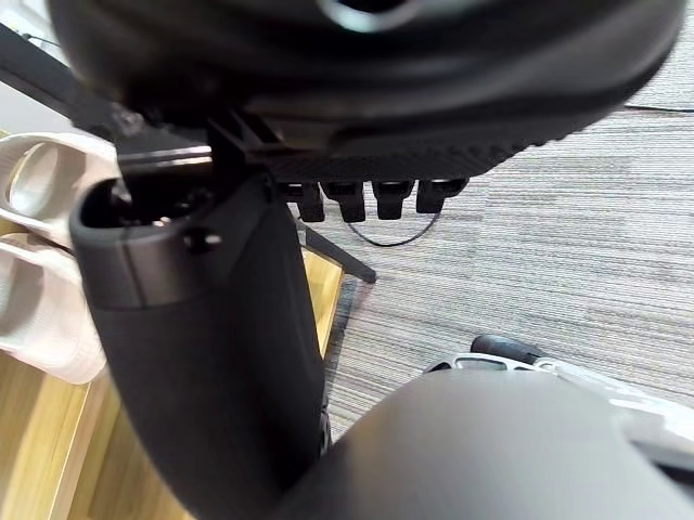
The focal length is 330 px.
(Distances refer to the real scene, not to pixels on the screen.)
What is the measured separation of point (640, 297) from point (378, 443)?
1.950 ft

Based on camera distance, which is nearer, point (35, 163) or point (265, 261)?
point (265, 261)

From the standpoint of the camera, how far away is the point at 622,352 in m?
0.483

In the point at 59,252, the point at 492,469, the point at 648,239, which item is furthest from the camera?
the point at 648,239

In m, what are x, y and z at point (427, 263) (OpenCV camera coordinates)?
(0.143, -0.003, 0.636)

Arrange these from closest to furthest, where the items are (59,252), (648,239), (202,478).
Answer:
(202,478)
(59,252)
(648,239)

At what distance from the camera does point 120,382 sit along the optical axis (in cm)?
4.7

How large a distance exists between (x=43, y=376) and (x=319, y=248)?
32.2cm

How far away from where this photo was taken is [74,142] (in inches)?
10.28

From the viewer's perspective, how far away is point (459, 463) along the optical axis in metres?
0.075

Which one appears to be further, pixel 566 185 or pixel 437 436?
pixel 566 185

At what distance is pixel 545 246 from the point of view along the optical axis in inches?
21.99

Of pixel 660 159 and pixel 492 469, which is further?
pixel 660 159

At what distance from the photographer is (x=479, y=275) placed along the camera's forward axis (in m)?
0.590

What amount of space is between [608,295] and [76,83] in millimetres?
668

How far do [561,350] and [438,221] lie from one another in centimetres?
30.4

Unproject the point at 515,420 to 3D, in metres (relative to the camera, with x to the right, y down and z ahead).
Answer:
(0.044, 0.043, 0.089)

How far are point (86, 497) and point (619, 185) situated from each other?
2.573 ft

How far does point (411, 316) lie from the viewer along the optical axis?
62.2 cm

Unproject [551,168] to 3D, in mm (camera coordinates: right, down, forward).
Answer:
(354, -175, 586)

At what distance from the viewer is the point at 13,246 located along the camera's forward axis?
25.5cm

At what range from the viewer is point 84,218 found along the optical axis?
0.051 metres

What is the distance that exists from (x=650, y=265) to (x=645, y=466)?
1.857ft
